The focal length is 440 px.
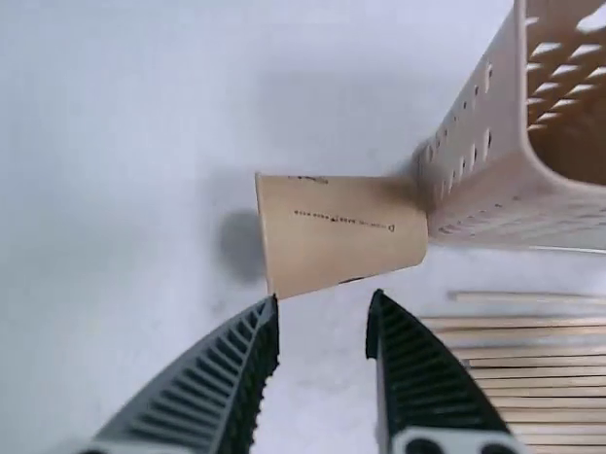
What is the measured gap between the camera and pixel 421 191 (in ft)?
0.82

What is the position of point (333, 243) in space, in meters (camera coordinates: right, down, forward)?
(0.015, 0.008, 0.220)

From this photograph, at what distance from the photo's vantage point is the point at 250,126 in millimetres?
280

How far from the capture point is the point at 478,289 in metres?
0.27

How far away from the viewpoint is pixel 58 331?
27.0 centimetres

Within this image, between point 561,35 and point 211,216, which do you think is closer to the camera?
point 561,35

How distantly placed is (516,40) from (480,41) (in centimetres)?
16.1

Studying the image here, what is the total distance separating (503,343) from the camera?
26.5 cm

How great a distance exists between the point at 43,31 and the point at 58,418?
24.4 cm

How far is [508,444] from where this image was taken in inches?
3.08

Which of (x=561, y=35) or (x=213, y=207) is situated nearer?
(x=561, y=35)

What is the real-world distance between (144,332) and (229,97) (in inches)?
6.11

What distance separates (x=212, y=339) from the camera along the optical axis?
0.11 metres

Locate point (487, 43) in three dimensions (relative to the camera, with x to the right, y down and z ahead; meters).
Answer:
(0.118, -0.117, 0.284)

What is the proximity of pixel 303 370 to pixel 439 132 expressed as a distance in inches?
6.14

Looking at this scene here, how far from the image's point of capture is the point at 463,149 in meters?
0.19

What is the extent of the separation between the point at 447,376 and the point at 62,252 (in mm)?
253

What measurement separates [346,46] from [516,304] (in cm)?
19.1

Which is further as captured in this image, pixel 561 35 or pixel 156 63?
pixel 156 63

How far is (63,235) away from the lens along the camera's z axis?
274 mm

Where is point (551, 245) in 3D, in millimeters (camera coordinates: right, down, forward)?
(144, 11, 261)
